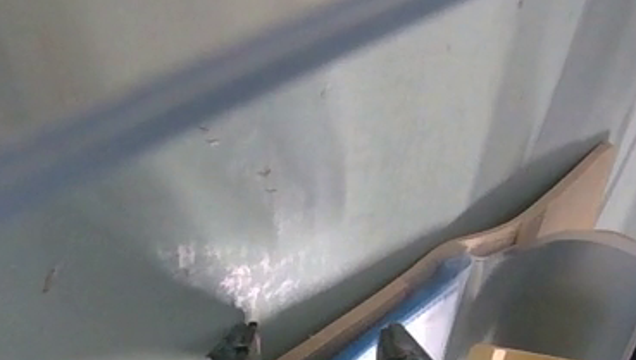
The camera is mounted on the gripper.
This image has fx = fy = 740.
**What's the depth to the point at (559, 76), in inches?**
about 7.4 in

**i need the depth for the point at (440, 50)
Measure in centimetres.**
about 14.6 cm

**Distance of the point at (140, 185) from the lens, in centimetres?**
about 11.0 cm

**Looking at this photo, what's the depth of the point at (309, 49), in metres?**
about 0.121 m

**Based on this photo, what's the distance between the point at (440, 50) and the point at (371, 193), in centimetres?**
about 3.2 cm

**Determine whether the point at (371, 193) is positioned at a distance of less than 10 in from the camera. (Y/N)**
Y

